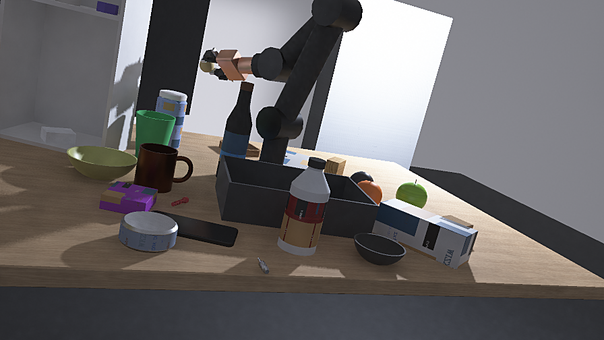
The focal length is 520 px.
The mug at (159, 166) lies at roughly 1013 millimeters from the camera.
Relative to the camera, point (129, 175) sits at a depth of 1092 millimeters.
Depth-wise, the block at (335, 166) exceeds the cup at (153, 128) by 271 millimeters.
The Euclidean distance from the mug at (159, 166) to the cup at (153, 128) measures 205 millimeters.
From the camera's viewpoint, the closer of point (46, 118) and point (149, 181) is point (149, 181).
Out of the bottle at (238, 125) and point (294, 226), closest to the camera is point (294, 226).
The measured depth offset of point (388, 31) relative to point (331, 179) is 1381 millimeters.
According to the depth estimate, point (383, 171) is 1743 millimeters from the camera.
